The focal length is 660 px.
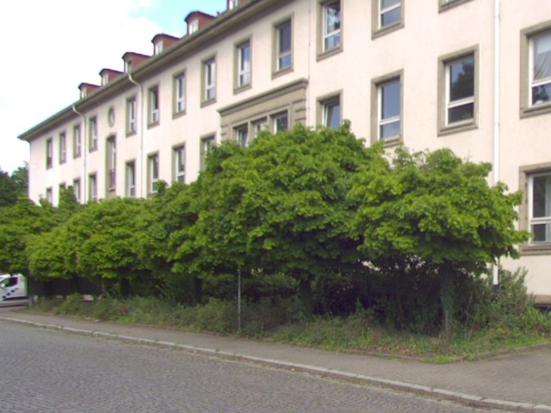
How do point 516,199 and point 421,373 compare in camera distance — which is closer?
point 421,373

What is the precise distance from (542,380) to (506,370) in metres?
0.99

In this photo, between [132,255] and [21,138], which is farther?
[21,138]

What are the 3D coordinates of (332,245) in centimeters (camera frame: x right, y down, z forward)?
(128, 83, 1459)

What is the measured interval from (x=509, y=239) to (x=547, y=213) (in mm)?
6571

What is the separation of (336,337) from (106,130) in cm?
3035

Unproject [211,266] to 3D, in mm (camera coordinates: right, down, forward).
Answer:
(-1774, 1696, 19516)

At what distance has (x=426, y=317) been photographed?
46.1 feet

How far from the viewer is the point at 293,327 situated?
15.5 meters

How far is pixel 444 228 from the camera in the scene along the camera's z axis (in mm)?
11164

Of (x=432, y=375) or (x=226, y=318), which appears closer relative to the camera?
(x=432, y=375)

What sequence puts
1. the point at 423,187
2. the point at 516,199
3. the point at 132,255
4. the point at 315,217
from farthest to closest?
the point at 132,255 > the point at 315,217 > the point at 516,199 > the point at 423,187

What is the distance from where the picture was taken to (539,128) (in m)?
15.7

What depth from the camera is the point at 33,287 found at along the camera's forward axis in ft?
117

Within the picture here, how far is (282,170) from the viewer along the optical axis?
15.2 metres

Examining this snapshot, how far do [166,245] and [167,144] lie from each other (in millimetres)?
14738

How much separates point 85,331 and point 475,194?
14.7 metres

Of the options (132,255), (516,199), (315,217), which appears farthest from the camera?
(132,255)

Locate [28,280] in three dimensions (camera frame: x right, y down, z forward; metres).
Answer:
(-12.17, 3.74, 35.67)

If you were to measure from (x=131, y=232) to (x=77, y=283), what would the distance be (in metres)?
7.73

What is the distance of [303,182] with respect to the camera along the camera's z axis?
14.5 metres

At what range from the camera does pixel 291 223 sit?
46.6 feet

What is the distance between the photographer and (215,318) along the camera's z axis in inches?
723
